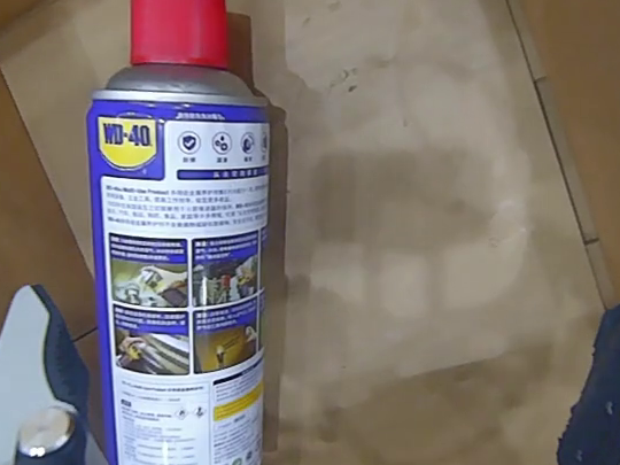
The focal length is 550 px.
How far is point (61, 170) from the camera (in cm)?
25.7
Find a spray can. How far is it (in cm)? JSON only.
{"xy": [178, 132], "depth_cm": 17.3}
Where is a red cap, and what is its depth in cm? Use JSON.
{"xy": [178, 18], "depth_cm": 18.0}
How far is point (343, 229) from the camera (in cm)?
23.2
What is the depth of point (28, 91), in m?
0.25
